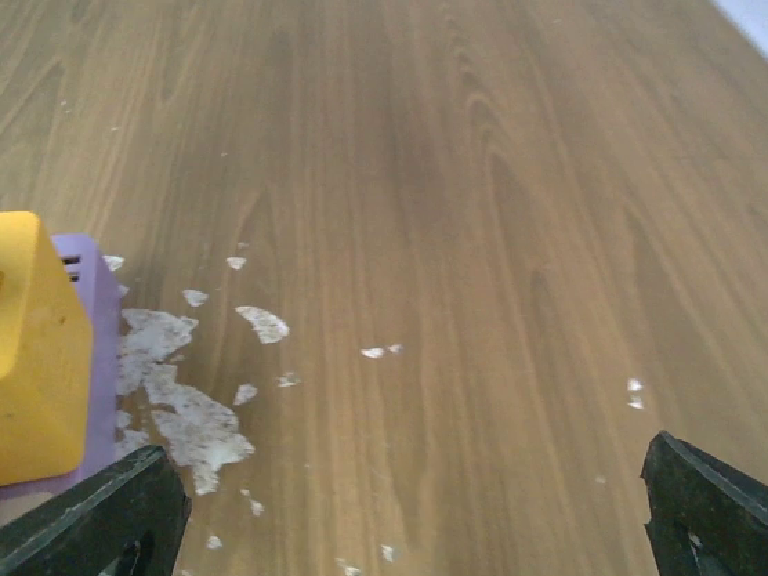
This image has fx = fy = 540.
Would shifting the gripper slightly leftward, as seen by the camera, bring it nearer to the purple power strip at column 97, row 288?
yes
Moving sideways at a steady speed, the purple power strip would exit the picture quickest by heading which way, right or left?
left
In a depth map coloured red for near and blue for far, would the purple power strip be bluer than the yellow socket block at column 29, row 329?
yes
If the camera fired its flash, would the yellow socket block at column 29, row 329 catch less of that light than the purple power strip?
no
